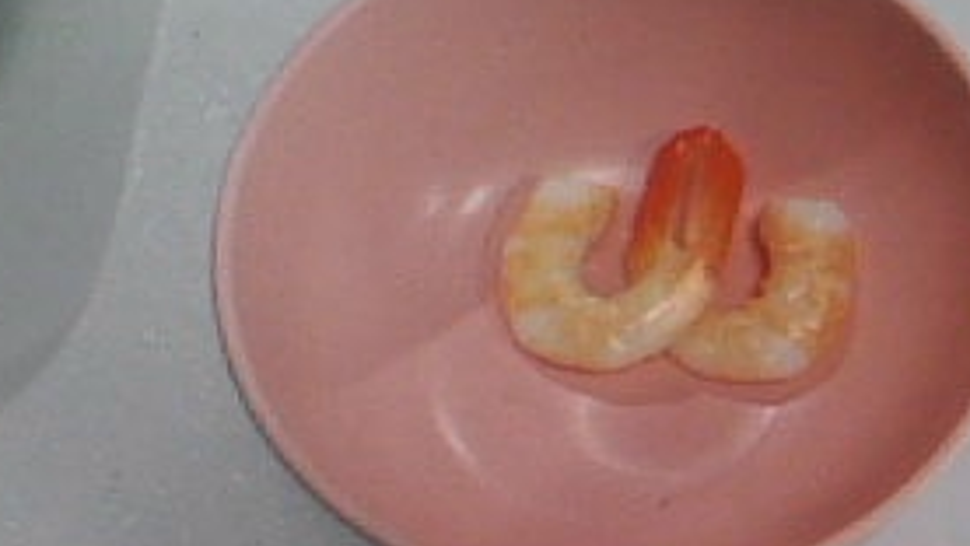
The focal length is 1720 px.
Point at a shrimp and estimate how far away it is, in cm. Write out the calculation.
Location: (768, 341)
Opposite edges: (729, 380), (842, 211)
Size in pixels = √((842 − 729)² + (380 − 211)²) = 203 px
True size ≈ 4.0 cm
Distance = focal length × true size / size in pixels = 1720 × 4.0 / 203 = 33.9 cm
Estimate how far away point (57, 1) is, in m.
0.38
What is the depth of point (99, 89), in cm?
36.9
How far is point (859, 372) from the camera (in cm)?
32.4
